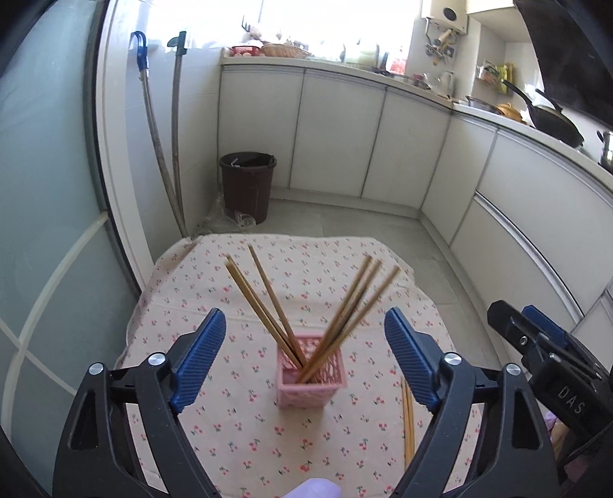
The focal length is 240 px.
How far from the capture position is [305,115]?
1009 mm

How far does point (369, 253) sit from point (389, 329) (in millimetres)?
499

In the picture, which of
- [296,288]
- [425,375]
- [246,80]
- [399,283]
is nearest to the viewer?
[425,375]

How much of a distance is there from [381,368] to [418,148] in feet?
3.816

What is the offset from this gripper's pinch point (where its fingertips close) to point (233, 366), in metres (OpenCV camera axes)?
(-0.114, 0.145, 0.192)

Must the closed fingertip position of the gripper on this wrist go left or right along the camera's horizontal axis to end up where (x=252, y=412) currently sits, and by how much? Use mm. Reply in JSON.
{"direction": "left", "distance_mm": 76}

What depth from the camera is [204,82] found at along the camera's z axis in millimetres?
718

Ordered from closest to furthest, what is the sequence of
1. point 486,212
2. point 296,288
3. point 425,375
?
point 425,375 → point 296,288 → point 486,212

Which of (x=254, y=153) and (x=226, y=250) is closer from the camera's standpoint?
(x=226, y=250)

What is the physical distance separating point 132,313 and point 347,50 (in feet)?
5.626

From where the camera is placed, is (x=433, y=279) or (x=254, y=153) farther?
(x=254, y=153)

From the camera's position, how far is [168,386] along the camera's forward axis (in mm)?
63

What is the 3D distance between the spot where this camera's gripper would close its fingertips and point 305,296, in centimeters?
32.4

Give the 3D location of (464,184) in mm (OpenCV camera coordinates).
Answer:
(755, -315, 913)

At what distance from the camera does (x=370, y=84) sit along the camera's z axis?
0.903 metres

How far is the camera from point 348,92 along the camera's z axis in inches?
36.76

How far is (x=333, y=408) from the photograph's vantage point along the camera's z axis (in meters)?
0.290

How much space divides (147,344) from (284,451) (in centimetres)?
27.5

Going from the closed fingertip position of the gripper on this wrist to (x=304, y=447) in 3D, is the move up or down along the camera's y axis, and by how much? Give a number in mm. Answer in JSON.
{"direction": "down", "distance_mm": 232}

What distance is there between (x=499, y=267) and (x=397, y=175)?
74.8 centimetres

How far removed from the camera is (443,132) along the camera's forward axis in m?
1.024

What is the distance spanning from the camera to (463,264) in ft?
3.007

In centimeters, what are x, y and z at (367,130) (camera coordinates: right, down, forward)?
(30.7, -60.1, 105.2)

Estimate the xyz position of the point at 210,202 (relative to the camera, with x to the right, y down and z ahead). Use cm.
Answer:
(-48.6, -24.0, 111.7)

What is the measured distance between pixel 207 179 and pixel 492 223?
1286 millimetres

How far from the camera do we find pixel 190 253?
0.515 metres

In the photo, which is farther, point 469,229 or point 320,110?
point 320,110
